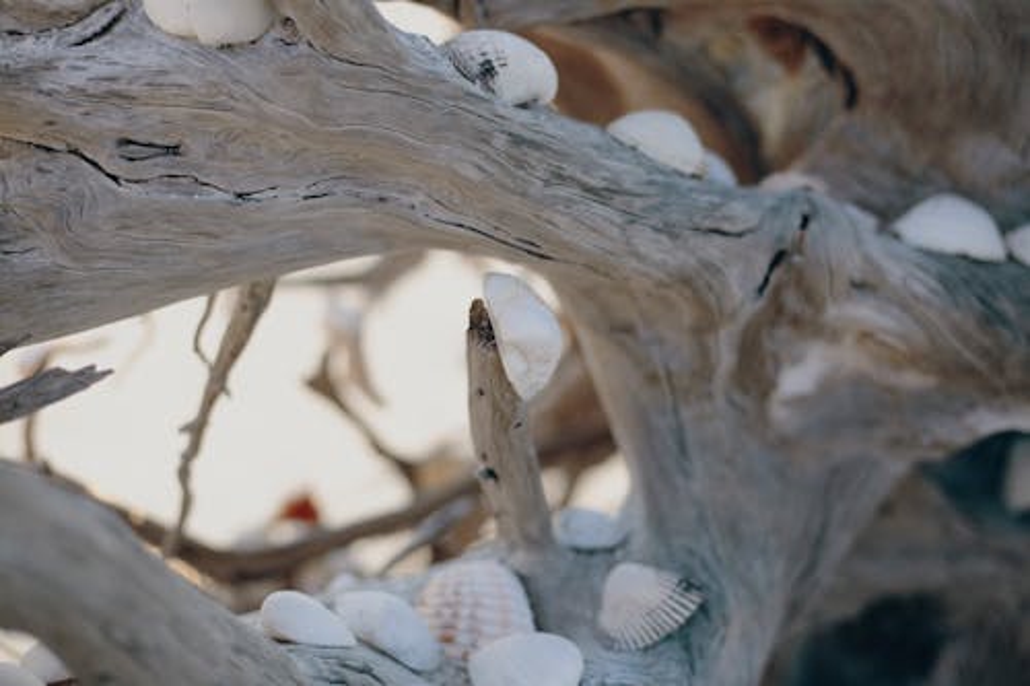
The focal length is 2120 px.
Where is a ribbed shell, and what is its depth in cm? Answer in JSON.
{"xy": [474, 606], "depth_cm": 95.8}
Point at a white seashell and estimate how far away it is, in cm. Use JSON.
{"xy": [524, 332], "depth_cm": 89.4}
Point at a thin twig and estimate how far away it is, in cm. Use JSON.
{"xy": [215, 390], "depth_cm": 103.7}
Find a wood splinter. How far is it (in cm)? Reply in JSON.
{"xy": [505, 446], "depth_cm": 95.2}
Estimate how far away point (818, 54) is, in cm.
106.9
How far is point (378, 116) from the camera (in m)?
0.871
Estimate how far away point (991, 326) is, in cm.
101.1
